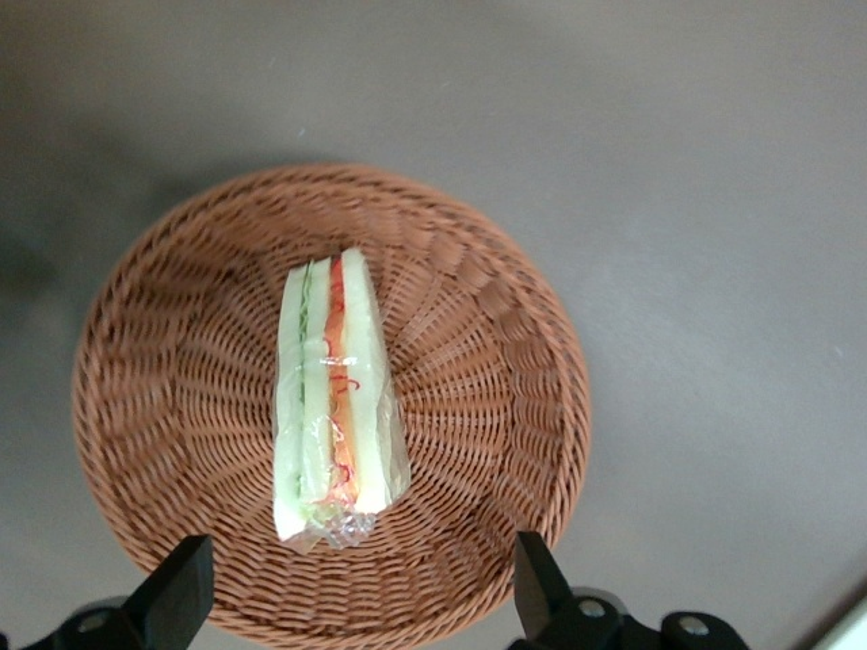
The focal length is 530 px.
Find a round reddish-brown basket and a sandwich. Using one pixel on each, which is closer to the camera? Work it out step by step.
Round reddish-brown basket: at (176, 352), depth: about 32.8 cm
Sandwich: at (333, 396), depth: about 24.7 cm
Compare the depths: 24.7 < 32.8
Closer to the camera: sandwich
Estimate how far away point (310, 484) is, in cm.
22.5
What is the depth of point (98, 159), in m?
0.318
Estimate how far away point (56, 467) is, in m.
0.356
